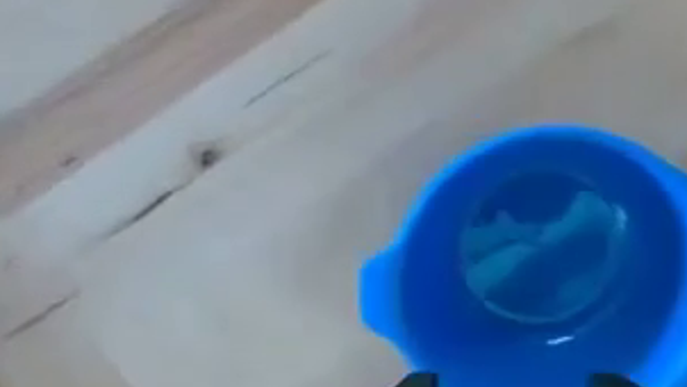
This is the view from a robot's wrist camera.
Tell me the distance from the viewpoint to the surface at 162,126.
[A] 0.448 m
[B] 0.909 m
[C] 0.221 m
C
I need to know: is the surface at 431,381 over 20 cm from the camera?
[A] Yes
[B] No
B
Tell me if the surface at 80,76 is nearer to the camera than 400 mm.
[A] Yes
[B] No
A
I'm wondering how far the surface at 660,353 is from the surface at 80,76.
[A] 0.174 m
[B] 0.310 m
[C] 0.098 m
A
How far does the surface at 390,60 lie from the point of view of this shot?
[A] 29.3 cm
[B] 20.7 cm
B
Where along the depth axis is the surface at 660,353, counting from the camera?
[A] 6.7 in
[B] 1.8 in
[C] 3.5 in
A
